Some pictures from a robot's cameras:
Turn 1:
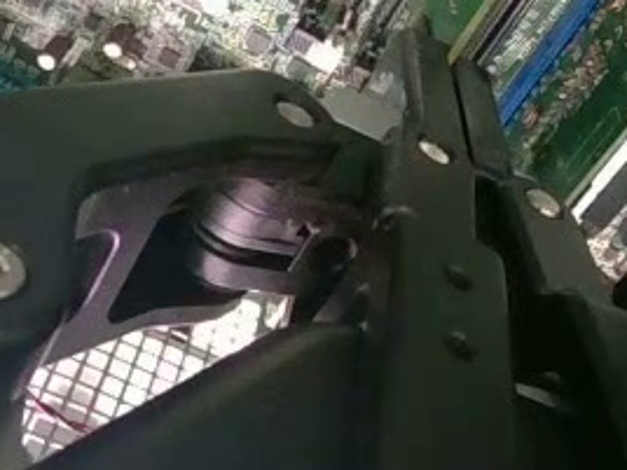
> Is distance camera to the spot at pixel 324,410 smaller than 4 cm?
no
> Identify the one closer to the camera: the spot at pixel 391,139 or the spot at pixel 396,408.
the spot at pixel 396,408
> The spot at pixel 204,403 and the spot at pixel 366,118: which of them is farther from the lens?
the spot at pixel 366,118
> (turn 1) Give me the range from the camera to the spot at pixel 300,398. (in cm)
8.2 cm
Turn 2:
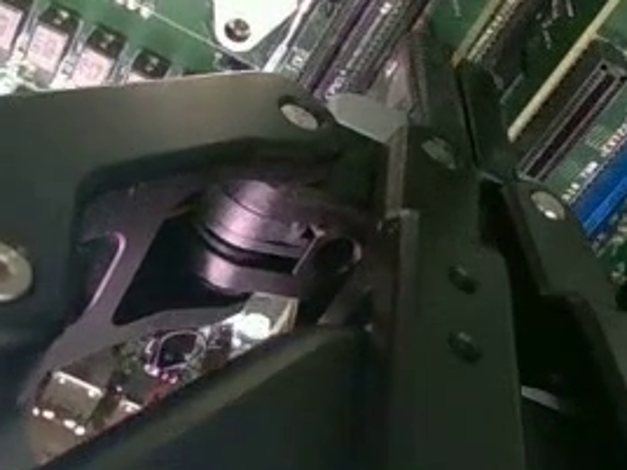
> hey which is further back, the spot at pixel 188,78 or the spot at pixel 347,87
the spot at pixel 347,87
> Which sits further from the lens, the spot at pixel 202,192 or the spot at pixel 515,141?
the spot at pixel 515,141
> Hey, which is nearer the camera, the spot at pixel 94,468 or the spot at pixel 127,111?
the spot at pixel 94,468
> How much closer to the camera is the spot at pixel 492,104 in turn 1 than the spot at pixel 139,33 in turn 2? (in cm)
3.8 cm
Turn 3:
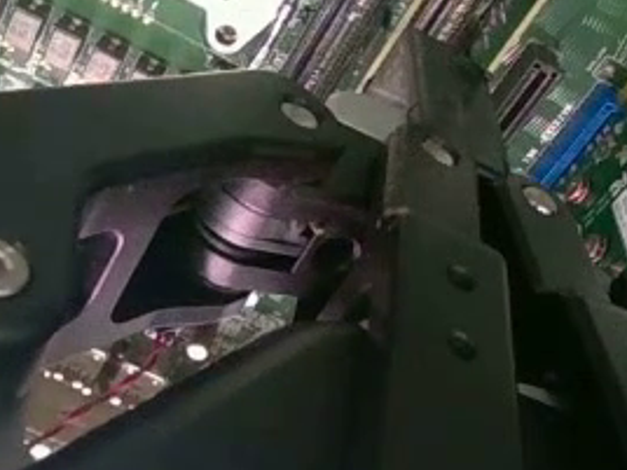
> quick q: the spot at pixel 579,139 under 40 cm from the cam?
yes
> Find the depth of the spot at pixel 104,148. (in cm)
9.5 cm
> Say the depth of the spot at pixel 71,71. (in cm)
23.3 cm
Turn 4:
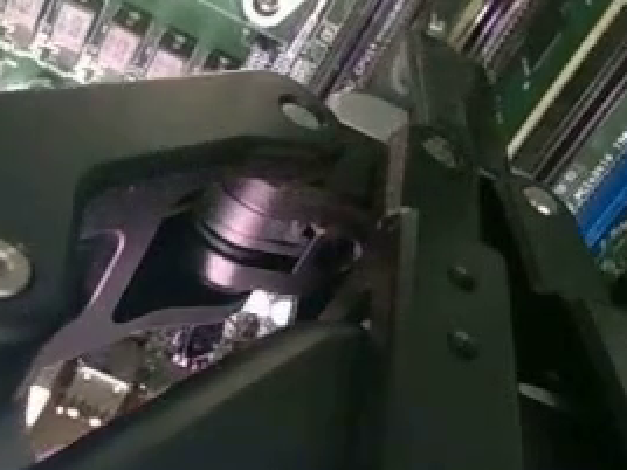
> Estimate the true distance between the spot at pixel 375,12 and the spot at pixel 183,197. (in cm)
8.9 cm
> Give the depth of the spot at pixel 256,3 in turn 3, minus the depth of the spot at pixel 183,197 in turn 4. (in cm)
10.4 cm
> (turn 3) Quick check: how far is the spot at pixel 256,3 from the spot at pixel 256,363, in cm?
14.7 cm
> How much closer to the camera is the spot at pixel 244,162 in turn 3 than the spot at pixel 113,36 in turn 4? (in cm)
8.3 cm
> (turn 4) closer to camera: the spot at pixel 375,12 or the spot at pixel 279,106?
the spot at pixel 279,106
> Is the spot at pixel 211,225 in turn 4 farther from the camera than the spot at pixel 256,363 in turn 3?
yes
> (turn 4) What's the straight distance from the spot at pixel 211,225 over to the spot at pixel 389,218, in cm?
2.2 cm
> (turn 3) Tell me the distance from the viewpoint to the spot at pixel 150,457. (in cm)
7.1 cm
